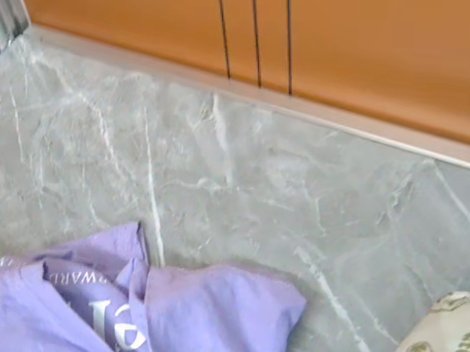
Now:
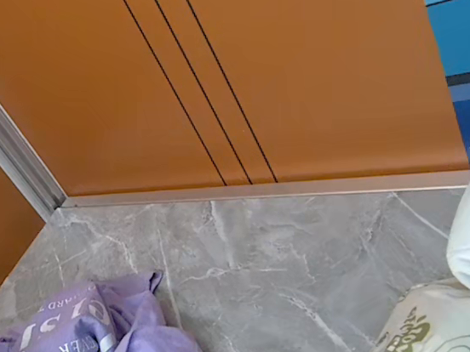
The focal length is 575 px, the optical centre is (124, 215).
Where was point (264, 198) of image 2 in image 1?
[278, 112]
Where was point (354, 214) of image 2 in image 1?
[381, 169]
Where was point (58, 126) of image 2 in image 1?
out of view
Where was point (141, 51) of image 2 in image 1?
out of view
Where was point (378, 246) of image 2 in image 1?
[402, 216]
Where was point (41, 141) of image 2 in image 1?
out of view
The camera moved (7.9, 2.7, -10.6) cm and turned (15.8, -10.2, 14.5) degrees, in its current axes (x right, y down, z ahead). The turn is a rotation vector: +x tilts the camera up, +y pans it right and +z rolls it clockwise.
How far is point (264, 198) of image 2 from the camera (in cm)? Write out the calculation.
Match in image 1: (278, 112)
Lens distortion: small, but non-square pixels can throw off triangulation
Depth by eye ≈ 63.4 cm
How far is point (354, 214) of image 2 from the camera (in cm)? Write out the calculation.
Match in image 1: (381, 169)
Lens distortion: small
Corrected for the turn = (381, 169) rotated by (-15.8, 10.2, -14.5) degrees = (514, 247)
Disparity in x = 514 − 354 = 160 px
Pixels from centre = 514 − 124 = 390 px
Depth = (focal length × move right − pixels from centre × move ahead) / disparity = (575 × 7.9 − 390 × (-10.6)) / 160 = (4542.5 − (-4134)) / 160 = 8676.5 / 160 = 54.2 cm
